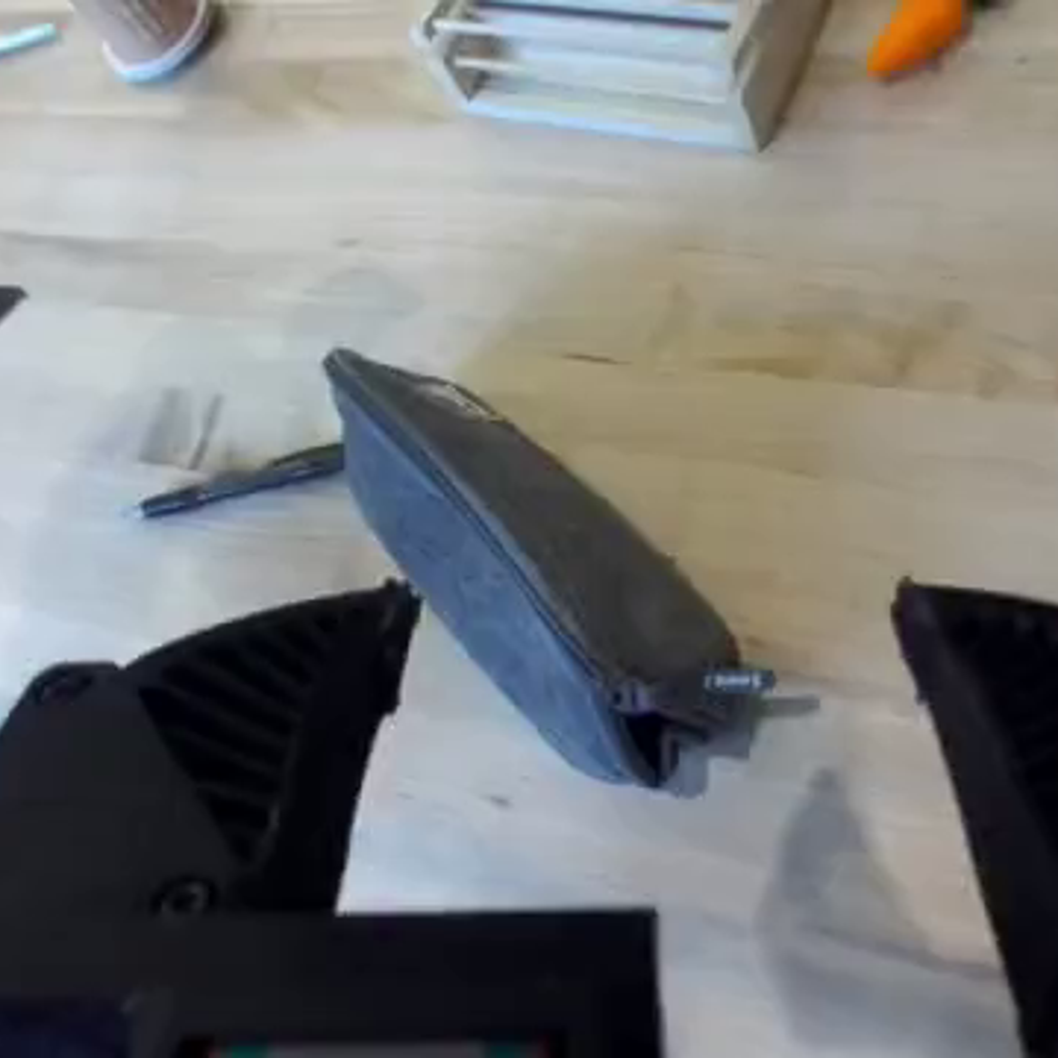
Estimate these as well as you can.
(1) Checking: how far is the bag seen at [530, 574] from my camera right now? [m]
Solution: Seen from the camera, the bag seen at [530, 574] lies at a depth of 0.393 metres.
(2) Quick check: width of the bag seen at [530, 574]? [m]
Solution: A gripper closing on the bag seen at [530, 574] needs an opening of about 0.087 metres.
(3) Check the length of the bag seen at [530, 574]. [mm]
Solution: In the real world, the longest dimension of the bag seen at [530, 574] is about 231 millimetres.
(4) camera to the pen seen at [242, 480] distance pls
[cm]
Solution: From the viewpoint of this photo, the pen seen at [242, 480] is 56.4 centimetres away.
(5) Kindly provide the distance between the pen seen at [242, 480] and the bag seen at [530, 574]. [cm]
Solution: The pen seen at [242, 480] and the bag seen at [530, 574] sit about 24.4 centimetres from each other.
